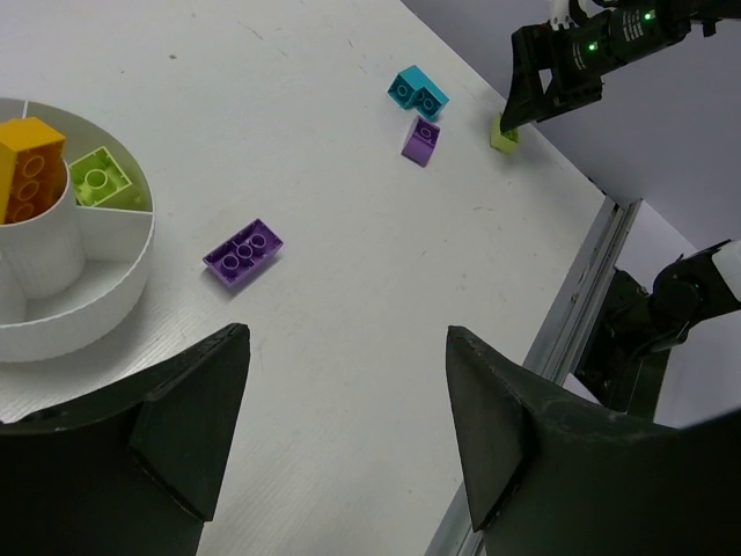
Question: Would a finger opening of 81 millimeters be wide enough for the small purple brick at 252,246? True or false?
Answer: True

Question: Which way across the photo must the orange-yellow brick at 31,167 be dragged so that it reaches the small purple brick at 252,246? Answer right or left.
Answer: Right

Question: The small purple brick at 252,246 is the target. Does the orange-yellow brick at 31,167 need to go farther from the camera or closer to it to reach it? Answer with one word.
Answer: Farther

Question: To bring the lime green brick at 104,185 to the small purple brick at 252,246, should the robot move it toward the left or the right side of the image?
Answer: Right

